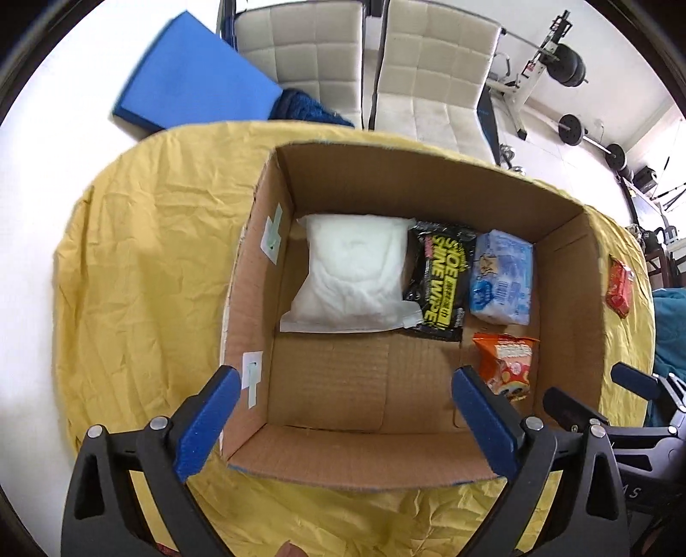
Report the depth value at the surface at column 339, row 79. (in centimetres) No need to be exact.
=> 60 centimetres
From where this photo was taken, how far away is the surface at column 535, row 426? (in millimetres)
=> 62 millimetres
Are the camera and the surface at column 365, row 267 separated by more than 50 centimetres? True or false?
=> false
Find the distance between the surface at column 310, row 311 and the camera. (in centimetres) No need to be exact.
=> 22 centimetres
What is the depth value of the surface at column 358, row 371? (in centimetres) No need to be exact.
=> 25 centimetres
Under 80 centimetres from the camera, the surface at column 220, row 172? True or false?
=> true
